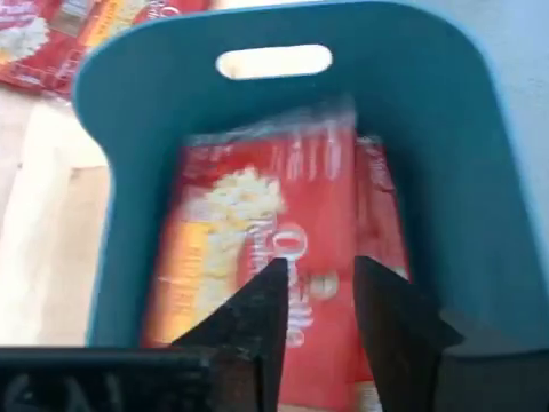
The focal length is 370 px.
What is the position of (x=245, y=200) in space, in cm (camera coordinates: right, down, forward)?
(-1.5, -0.3, 19.5)

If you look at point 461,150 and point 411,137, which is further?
point 411,137

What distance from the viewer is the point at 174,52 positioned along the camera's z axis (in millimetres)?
178

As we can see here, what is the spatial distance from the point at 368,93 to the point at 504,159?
9.2cm

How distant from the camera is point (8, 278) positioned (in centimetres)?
26.3

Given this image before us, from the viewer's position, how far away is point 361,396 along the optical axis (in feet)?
0.504

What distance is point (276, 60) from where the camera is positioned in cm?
30.1

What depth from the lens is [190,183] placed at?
20.9 cm

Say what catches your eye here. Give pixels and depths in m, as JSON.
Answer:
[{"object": "bags", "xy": [18, 33], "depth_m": 0.335}, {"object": "bag", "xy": [257, 218], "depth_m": 0.189}]

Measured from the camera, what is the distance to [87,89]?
169 mm

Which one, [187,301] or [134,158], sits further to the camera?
[134,158]

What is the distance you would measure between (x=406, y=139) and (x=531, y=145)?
10.2 centimetres

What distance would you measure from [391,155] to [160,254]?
152 mm

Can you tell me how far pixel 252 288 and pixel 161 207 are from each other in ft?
0.529

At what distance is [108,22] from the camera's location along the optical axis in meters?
0.323

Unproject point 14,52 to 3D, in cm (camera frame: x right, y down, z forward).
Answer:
(-22.9, -13.5, 32.8)

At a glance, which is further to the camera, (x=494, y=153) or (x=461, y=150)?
(x=461, y=150)

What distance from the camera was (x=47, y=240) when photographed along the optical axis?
270 mm
